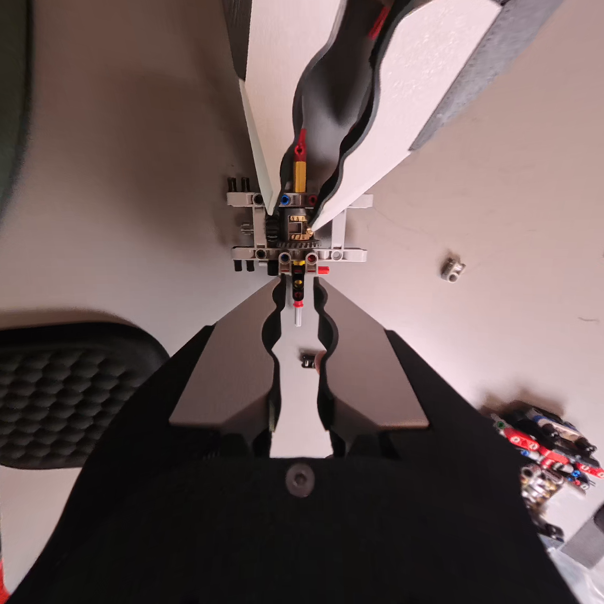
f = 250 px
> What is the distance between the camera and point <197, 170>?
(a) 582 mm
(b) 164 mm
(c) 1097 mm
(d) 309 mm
(b)
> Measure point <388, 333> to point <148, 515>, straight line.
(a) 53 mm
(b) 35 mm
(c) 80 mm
(c)
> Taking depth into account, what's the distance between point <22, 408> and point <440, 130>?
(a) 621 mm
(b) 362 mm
(b)
